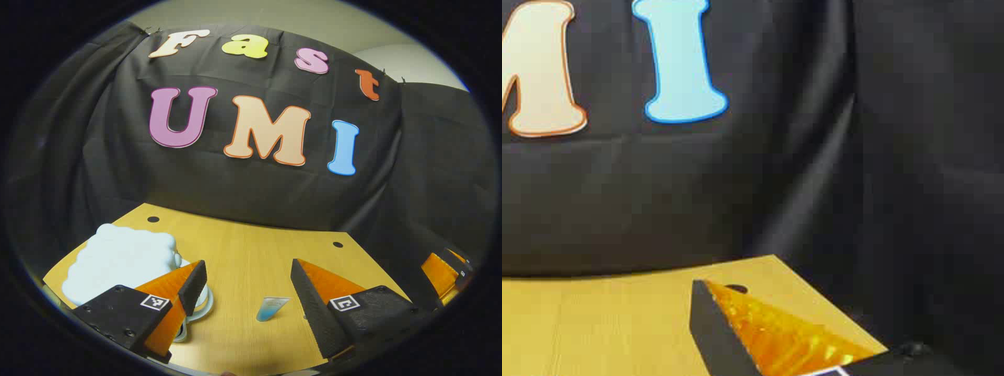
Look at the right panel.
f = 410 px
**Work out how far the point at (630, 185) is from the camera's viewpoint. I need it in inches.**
Roughly 29.1 in from the viewpoint.

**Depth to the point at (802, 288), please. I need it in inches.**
The point at (802, 288) sits about 29.0 in away.

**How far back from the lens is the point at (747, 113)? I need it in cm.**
Estimated at 80.4 cm.

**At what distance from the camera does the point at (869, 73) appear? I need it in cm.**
It's about 90.2 cm away.

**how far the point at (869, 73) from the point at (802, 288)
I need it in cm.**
Best guess: 55.4 cm.

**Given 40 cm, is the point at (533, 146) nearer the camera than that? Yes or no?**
No.

